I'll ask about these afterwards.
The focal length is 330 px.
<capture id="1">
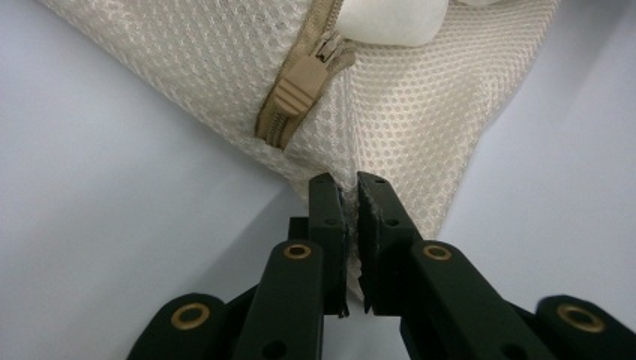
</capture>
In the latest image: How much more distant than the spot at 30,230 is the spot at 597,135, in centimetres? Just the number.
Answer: 5.2
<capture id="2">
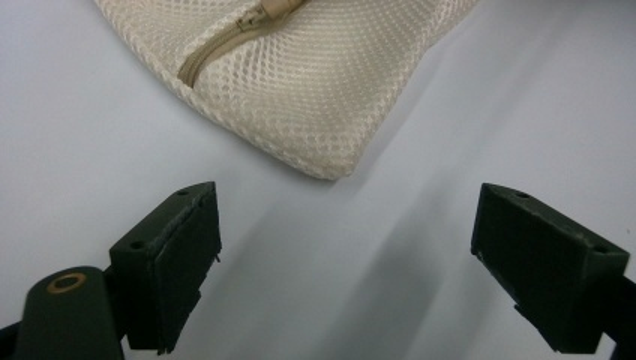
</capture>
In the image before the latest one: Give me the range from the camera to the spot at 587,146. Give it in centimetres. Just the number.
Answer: 15.4
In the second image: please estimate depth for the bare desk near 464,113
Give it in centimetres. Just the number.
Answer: 15.1
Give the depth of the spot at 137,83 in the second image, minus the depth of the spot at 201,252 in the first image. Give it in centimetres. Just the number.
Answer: 3.3
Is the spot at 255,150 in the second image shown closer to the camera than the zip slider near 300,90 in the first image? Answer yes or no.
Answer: No
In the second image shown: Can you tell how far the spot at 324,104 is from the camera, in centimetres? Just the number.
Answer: 14.3
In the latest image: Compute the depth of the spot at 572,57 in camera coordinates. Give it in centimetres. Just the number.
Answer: 16.9
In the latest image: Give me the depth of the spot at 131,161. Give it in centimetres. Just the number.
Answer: 12.9
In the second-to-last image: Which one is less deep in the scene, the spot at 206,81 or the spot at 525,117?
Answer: spot at 206,81
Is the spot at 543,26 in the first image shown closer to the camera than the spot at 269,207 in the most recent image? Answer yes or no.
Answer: No
